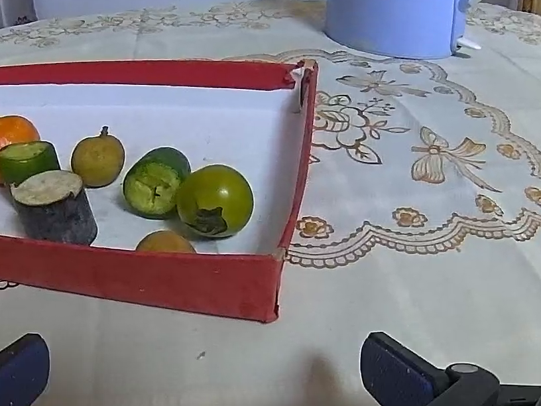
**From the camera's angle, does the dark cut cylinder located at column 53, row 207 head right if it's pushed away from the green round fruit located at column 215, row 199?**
no

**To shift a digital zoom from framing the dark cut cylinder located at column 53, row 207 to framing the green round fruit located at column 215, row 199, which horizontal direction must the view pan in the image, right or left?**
right

